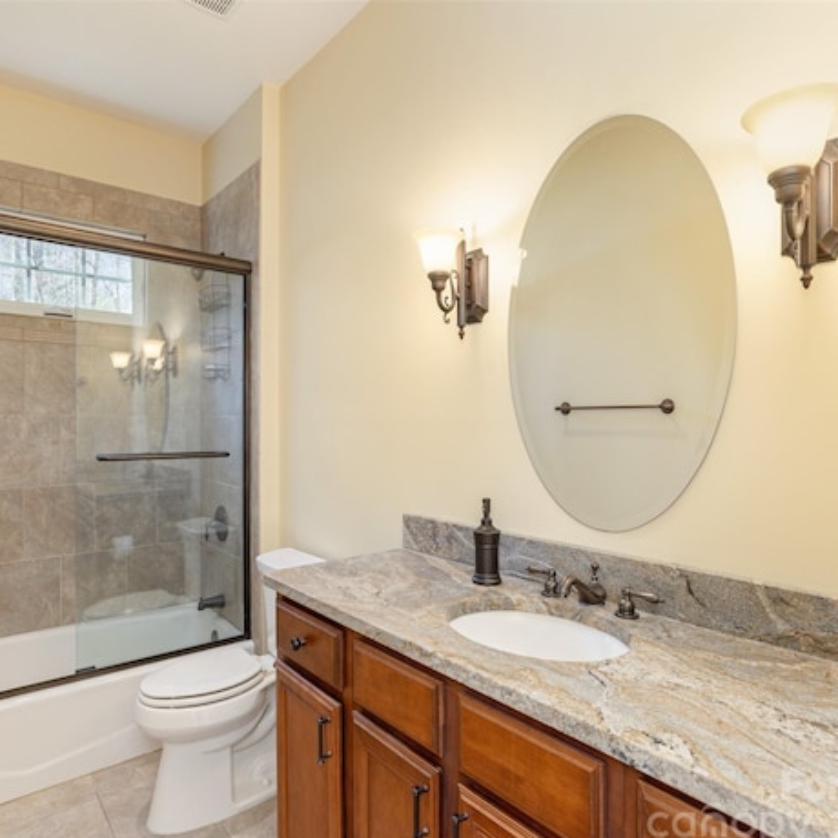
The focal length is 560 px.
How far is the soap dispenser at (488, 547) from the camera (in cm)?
149.6
